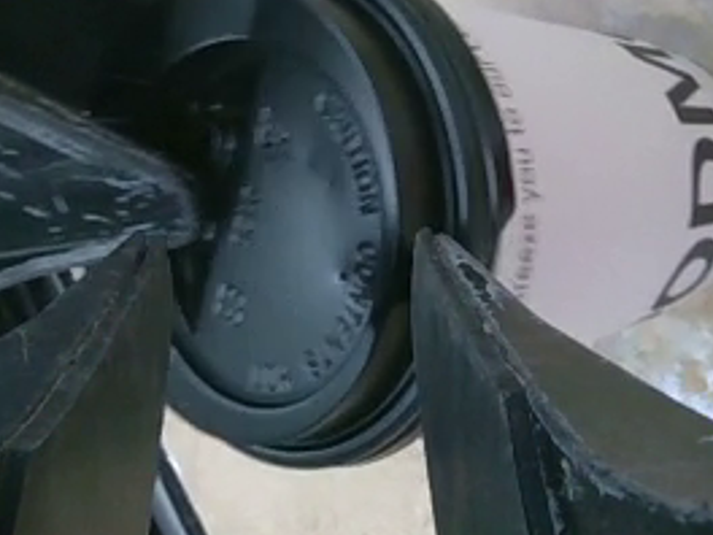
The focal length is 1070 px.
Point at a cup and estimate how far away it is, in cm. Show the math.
Position in the image: (633, 149)
Edges: (596, 34), (643, 316)
Size in pixels = √((643 − 596)² + (316 − 34)²) = 286 px
Physical size ≈ 5.7 cm
Depth = focal length × physical size ÷ size in pixels = 1070 × 5.7 ÷ 286 = 21.3 cm
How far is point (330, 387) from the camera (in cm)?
16.2
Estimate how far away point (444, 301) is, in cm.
11.7
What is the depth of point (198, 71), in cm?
18.5
